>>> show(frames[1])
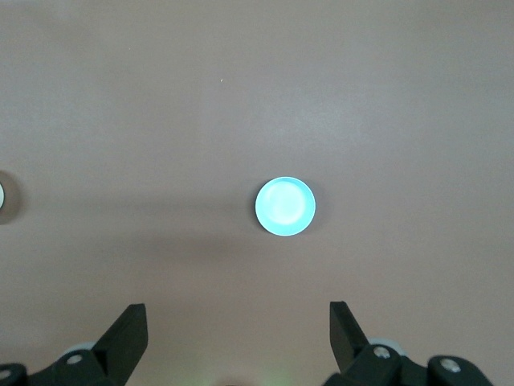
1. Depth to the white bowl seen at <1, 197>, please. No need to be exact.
26 in
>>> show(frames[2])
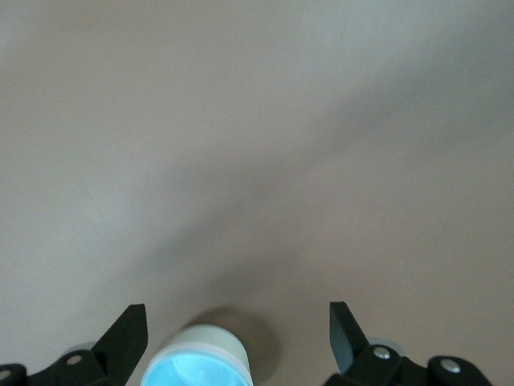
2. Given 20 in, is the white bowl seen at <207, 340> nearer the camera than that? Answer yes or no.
yes
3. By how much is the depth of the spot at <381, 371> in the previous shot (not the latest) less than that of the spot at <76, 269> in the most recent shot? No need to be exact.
10 in
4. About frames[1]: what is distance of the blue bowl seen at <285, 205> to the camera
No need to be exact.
26 in
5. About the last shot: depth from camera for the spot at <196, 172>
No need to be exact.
12 in
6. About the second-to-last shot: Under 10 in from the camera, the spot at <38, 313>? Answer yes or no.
no
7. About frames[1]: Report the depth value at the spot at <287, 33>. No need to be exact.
24 in
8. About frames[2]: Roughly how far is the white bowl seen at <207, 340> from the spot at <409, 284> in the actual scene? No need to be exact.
9 in
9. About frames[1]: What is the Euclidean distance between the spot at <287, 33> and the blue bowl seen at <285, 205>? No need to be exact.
14 in
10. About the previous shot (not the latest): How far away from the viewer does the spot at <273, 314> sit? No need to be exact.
28 in
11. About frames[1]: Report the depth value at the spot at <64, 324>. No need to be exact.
28 in
